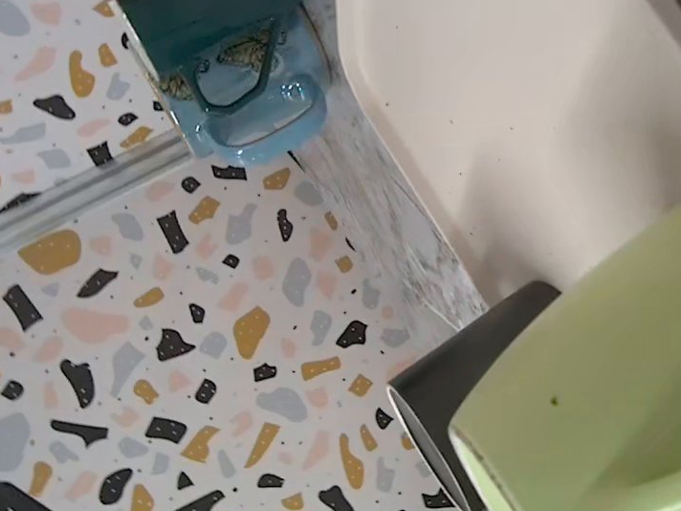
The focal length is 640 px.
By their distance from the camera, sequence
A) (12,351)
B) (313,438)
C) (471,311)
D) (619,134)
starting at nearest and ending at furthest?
(619,134) → (471,311) → (313,438) → (12,351)

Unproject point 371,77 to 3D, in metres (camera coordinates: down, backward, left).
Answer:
(-0.107, -0.434, -0.024)

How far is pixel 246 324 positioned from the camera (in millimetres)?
913

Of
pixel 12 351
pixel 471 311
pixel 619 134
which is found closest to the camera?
pixel 619 134

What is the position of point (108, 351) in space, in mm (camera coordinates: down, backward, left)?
(114, -915, 266)

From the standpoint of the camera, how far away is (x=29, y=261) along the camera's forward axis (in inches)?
37.46

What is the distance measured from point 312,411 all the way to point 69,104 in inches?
16.78

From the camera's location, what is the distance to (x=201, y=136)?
19.83 inches

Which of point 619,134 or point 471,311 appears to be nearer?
point 619,134

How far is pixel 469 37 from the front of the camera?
0.930ft

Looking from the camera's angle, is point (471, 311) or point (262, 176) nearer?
point (471, 311)

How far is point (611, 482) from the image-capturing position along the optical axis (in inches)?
5.16

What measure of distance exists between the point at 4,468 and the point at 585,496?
0.881 m

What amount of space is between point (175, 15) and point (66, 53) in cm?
39.7

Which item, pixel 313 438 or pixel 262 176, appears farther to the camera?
pixel 262 176

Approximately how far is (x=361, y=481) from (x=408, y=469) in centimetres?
6.1

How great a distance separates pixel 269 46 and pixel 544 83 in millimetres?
261

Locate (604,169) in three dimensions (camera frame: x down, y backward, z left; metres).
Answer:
(-0.031, -0.230, -0.100)

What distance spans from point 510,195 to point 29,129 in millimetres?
668

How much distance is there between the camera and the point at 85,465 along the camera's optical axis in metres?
0.879

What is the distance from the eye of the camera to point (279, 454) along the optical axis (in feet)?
2.828

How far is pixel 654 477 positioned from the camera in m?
0.129

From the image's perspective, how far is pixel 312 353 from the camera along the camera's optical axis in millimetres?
896
